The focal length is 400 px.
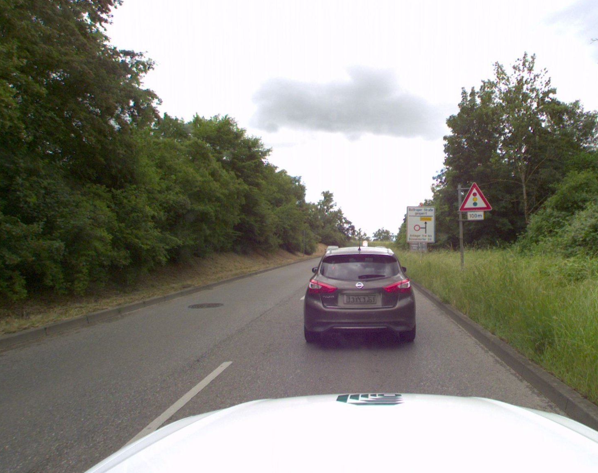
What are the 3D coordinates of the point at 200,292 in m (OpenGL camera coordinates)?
(-3.02, -1.79, -13.40)

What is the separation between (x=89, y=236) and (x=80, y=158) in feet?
9.88

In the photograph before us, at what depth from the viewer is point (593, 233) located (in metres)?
12.8

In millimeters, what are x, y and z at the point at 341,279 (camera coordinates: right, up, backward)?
(684, -636, -5931)

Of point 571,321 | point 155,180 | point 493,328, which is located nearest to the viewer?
point 571,321

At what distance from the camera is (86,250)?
10688mm

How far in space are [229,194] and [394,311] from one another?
13.5 meters

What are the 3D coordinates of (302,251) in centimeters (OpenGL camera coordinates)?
(77, -161, -4367)

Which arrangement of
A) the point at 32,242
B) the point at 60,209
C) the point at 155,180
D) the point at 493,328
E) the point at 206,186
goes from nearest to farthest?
1. the point at 493,328
2. the point at 32,242
3. the point at 60,209
4. the point at 155,180
5. the point at 206,186

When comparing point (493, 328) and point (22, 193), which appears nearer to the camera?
point (493, 328)

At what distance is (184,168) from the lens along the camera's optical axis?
16.4 metres

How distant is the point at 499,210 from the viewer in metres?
31.7

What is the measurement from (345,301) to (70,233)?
7.60 metres

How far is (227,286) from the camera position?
1512 cm

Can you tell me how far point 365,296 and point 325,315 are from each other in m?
0.64

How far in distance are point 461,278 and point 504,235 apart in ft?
78.6

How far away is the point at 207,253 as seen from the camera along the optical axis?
21558mm

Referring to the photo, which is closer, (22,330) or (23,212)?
(22,330)

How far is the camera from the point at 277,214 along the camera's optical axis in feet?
112

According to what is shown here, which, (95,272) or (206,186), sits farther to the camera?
(206,186)

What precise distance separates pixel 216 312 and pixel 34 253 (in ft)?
12.8

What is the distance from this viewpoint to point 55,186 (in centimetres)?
1080

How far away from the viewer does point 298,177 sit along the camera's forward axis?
39.8 meters
